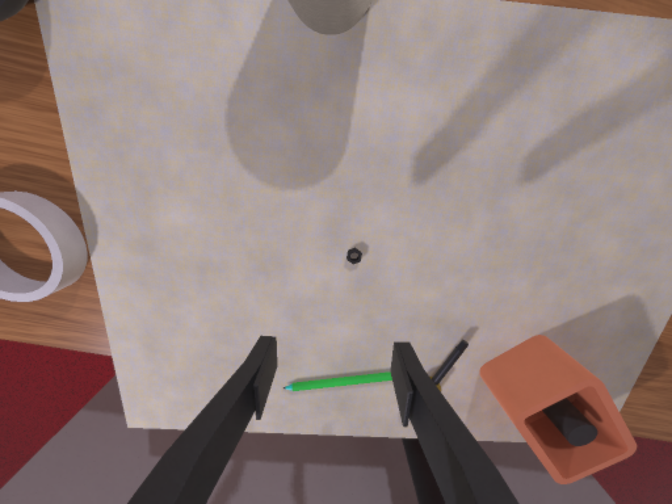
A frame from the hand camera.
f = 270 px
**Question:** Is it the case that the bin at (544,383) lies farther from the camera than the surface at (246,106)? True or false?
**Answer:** True.

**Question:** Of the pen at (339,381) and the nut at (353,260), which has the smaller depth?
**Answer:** The nut.

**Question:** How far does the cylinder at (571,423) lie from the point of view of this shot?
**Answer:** ~27.0 centimetres.

